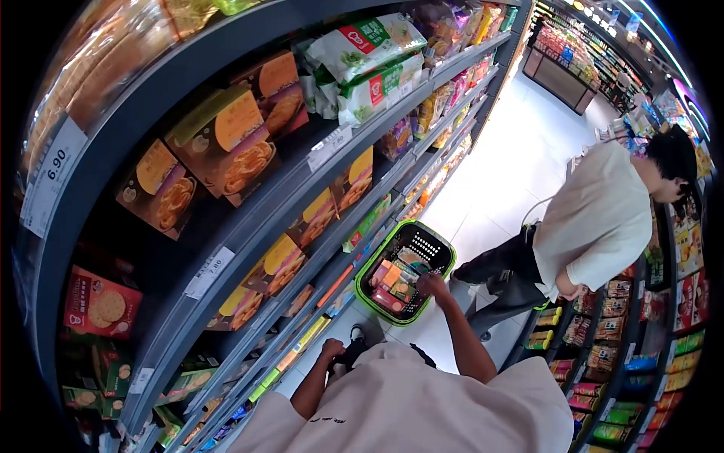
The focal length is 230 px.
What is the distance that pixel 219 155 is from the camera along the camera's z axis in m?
0.242

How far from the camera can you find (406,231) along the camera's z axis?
52.19 inches

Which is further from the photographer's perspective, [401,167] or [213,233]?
[401,167]

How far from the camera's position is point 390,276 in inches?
54.67

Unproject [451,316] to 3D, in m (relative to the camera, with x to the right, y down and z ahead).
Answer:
(0.216, 0.225, 0.544)

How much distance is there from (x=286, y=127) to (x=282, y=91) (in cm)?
7.5

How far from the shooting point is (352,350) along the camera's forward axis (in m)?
1.292

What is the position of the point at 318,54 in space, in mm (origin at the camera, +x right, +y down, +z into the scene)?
(-72, -259, 267)

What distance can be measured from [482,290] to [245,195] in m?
1.666

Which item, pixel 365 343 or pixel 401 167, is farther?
pixel 365 343

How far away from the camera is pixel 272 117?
0.337 m

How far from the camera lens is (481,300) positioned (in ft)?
4.971

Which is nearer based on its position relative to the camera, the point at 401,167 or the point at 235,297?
the point at 235,297

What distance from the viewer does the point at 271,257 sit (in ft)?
1.405

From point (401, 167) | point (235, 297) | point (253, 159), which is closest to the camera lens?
point (253, 159)

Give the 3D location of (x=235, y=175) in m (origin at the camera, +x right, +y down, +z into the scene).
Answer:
(-0.191, -0.078, 0.292)

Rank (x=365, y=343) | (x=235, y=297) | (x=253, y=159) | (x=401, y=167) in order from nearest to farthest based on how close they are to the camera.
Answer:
1. (x=253, y=159)
2. (x=235, y=297)
3. (x=401, y=167)
4. (x=365, y=343)

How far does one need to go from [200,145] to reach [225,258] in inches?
6.38

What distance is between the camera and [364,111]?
0.375m

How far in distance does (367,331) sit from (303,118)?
54.60 inches

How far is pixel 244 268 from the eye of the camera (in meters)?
0.315

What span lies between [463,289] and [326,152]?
1533 mm

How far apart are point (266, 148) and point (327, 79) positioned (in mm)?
165
